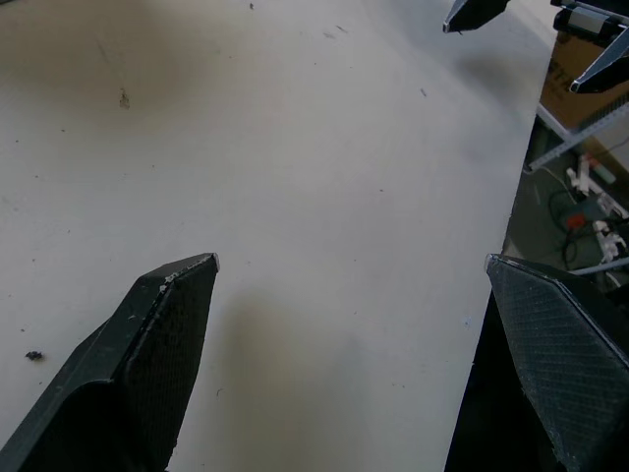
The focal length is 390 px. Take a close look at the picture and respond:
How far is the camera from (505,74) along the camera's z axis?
259 mm

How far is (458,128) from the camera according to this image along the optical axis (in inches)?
8.22

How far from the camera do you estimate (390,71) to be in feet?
0.645

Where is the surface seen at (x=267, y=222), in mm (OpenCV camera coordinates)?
(-16, -4, 129)

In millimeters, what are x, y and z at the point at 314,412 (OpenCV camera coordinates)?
(0, 51, 112)

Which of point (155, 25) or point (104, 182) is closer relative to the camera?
point (104, 182)

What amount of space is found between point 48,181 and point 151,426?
0.076 meters

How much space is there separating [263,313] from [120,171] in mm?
60

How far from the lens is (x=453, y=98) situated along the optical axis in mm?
217

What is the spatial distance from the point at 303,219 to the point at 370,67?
0.101 metres

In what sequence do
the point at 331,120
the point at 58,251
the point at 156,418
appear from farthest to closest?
the point at 331,120 > the point at 58,251 > the point at 156,418

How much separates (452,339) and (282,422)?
76 millimetres

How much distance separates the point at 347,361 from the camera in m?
0.123

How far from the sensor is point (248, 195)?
0.428 feet

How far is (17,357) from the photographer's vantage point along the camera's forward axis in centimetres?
8.7

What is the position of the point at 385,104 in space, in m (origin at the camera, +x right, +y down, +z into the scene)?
(0.034, -0.064, 0.187)

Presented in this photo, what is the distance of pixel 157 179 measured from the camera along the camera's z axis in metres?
0.118

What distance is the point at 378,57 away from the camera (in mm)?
197

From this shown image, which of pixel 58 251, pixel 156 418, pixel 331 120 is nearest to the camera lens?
pixel 156 418

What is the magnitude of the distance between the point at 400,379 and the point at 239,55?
13.5cm

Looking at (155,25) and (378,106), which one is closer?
(155,25)

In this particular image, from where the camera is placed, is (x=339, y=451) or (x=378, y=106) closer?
(x=339, y=451)

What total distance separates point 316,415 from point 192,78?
12.0 cm
